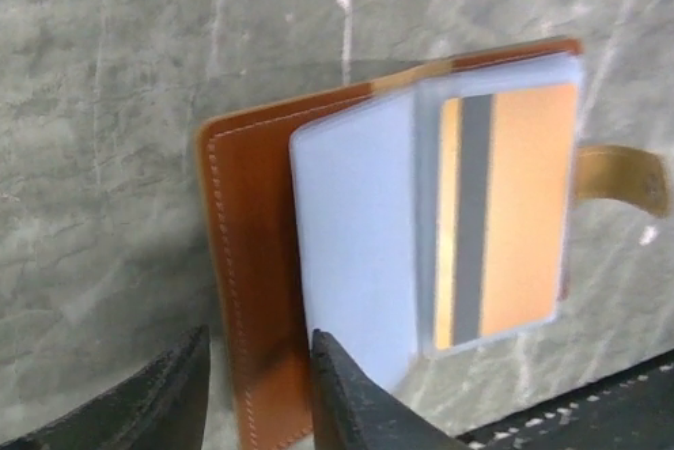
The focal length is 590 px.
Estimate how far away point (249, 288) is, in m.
0.17
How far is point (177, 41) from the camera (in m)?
0.15
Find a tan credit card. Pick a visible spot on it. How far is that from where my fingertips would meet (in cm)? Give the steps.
Where the fingertips would meet: pixel (259, 340), depth ~ 14.9 cm
Tan credit card: pixel (507, 131), depth ~ 18.4 cm
Forward = object depth - fingertip depth = 18.4 - 14.9 = 3.5 cm
Right of the fingertips ~ 7.6 cm
Down from the fingertips ~ -6.1 cm
Distance = sqrt(forward**2 + right**2 + down**2) = sqrt(3.5**2 + 7.6**2 + (-6.1)**2) = 10.4 cm
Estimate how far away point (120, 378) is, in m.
0.17
